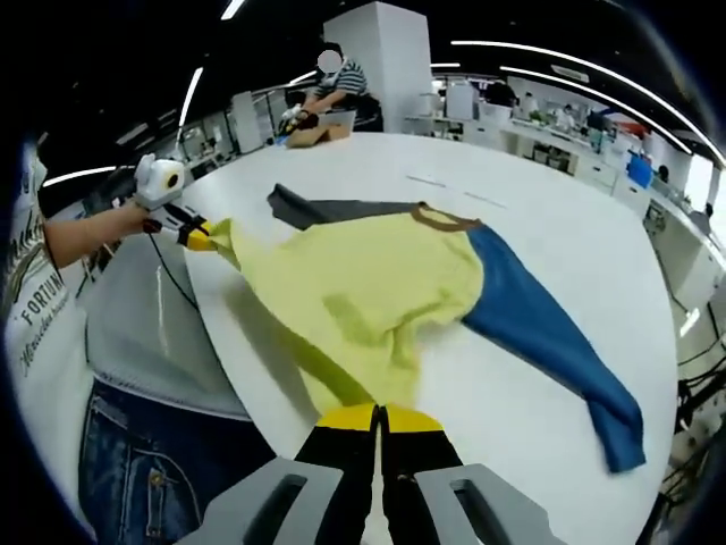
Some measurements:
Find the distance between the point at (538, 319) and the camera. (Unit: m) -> 0.247
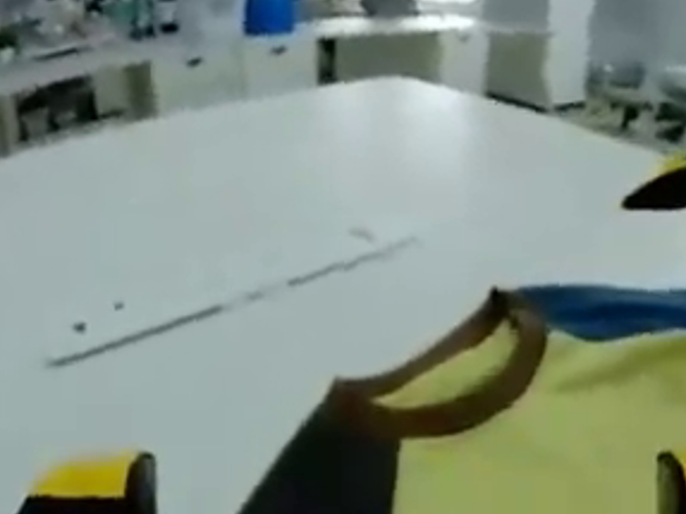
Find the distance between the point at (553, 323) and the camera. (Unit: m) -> 0.288
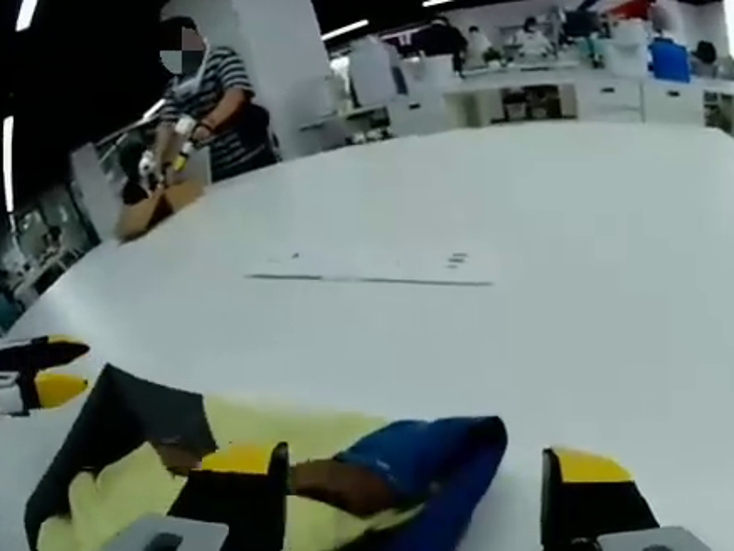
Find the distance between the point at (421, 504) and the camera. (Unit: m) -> 0.124
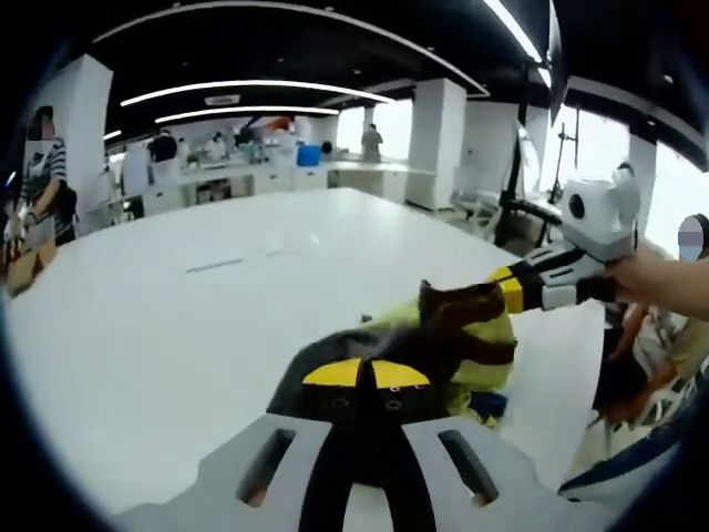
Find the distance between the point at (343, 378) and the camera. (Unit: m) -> 0.090
